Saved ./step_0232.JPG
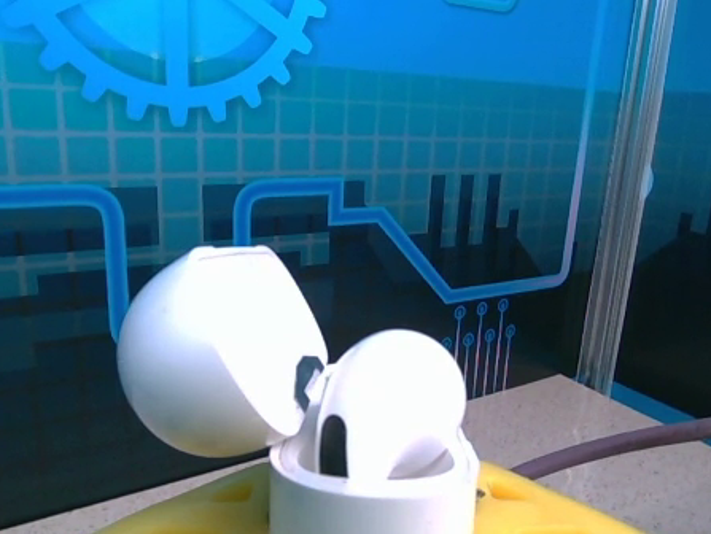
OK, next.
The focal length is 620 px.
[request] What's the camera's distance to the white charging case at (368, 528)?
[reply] 5.3 centimetres
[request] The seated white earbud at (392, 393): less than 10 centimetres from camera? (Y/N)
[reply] Y
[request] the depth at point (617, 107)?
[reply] 83.2 centimetres
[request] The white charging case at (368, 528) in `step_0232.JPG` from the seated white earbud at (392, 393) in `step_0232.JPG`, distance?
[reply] 1.4 centimetres
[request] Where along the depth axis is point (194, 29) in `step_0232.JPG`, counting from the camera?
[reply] 52.8 centimetres
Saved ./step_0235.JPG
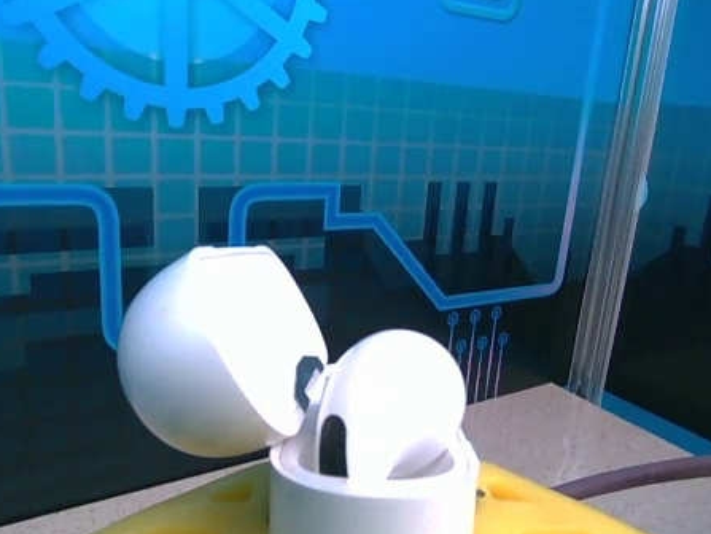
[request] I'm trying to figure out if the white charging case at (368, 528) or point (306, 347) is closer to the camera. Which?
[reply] the white charging case at (368, 528)
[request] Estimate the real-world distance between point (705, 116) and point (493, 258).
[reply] 31.3 centimetres
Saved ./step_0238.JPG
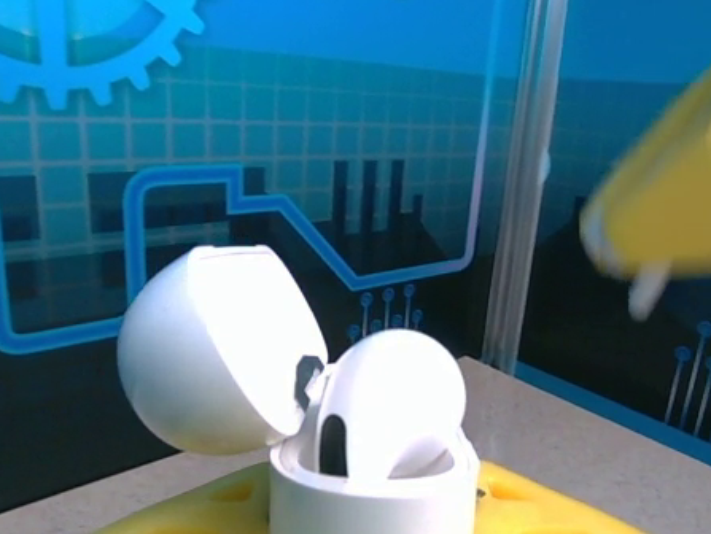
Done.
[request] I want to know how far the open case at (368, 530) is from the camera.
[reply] 5.3 centimetres
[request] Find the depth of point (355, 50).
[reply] 66.8 centimetres
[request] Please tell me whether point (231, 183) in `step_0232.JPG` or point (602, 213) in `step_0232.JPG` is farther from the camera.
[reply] point (602, 213) in `step_0232.JPG`
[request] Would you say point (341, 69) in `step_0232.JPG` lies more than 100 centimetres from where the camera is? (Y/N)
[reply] N
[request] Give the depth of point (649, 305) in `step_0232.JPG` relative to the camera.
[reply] 85.0 centimetres
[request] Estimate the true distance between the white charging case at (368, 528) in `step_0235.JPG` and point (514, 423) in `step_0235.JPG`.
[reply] 77.2 centimetres
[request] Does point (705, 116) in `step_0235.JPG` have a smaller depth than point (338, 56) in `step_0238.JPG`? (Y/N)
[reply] N
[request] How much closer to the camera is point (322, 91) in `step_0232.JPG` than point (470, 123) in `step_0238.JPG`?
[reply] 20.6 centimetres
